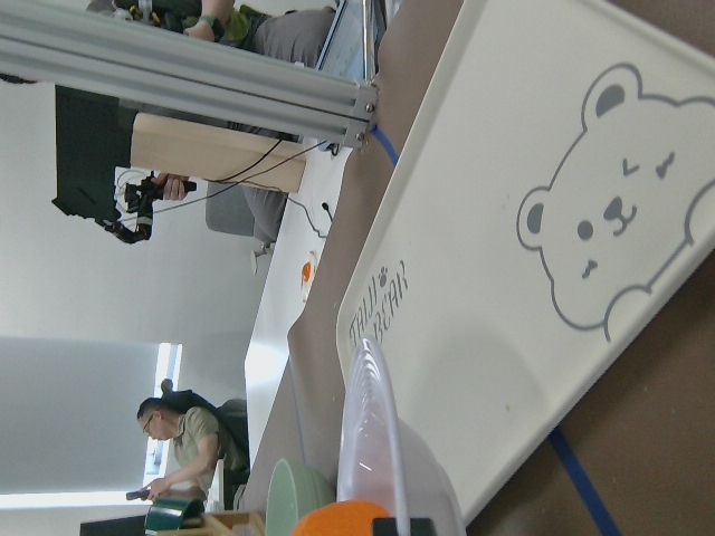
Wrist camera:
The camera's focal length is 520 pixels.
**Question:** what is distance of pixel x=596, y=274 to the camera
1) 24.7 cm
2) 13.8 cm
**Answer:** 1

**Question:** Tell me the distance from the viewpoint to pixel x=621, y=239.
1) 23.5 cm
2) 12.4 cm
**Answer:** 1

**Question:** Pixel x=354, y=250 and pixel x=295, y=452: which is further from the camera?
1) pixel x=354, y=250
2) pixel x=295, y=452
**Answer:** 2

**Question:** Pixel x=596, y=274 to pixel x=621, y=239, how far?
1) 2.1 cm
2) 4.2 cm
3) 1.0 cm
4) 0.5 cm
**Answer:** 1

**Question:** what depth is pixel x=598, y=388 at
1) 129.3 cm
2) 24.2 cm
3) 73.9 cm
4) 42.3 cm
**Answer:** 2

